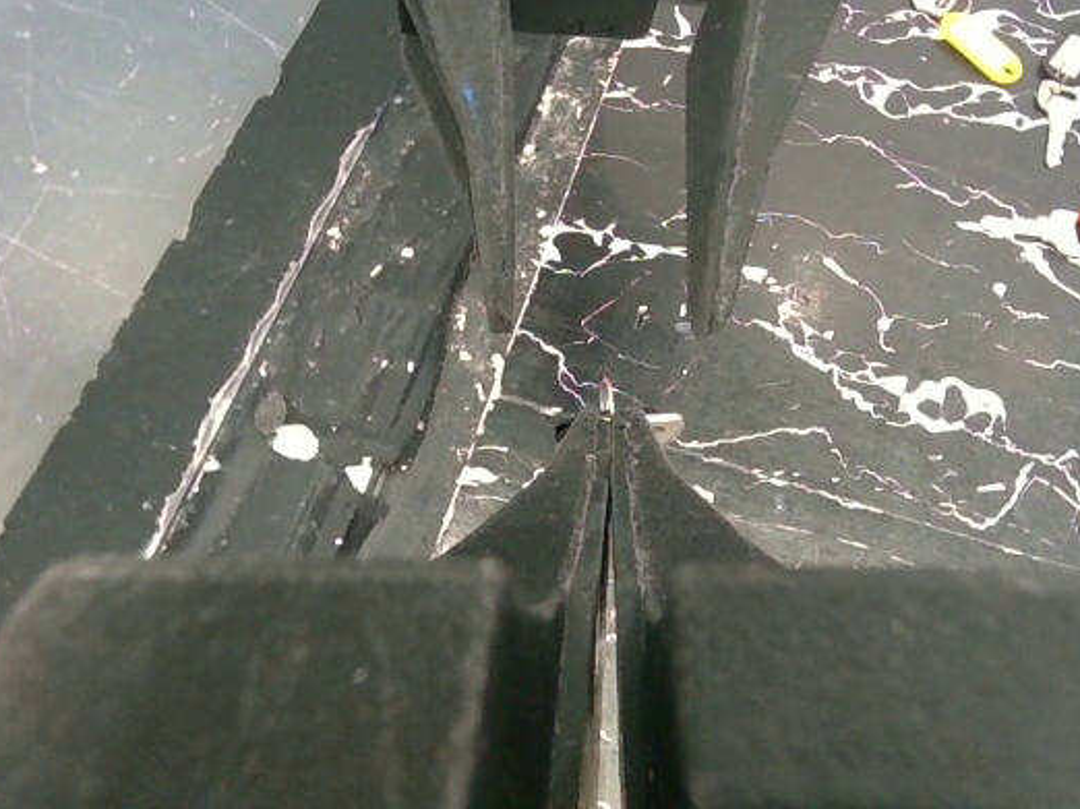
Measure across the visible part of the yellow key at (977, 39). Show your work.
Real size ≈ 5.0 cm
Endpoints: (947, 13), (1020, 78)
Size in the image = √((1020 - 947)² + (78 - 13)²) = 98 px
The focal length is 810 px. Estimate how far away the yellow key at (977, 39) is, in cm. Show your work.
Depth = focal length · real size / size in the image = 810 · 5.0 / 98 = 41.3 cm
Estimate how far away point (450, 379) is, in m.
0.329
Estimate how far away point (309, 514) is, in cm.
30.2
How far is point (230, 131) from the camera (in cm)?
36.7
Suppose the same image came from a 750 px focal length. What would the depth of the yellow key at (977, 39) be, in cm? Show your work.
Depth = focal length · real size / size in the image = 750 · 5.0 / 98 = 38.3 cm
